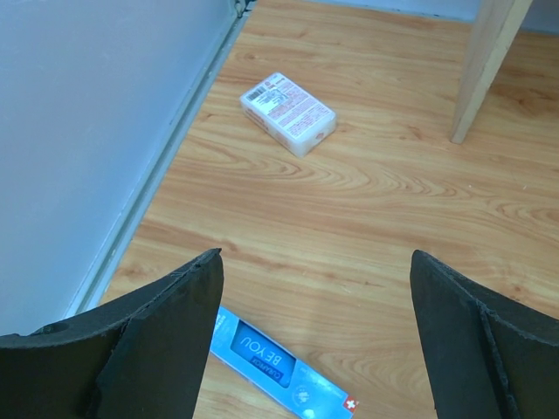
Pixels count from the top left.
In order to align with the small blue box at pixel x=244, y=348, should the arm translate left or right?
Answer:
Left.
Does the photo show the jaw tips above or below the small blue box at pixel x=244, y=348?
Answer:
Above.
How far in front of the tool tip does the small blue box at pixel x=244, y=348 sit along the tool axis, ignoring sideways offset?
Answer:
3.6 centimetres.
